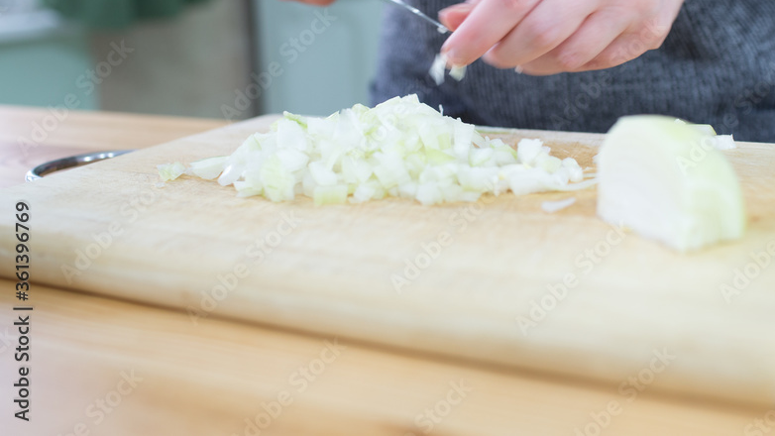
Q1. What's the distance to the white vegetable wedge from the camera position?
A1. The white vegetable wedge sits about 0.558 metres away.

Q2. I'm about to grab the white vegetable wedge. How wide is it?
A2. roughly 0.076 metres

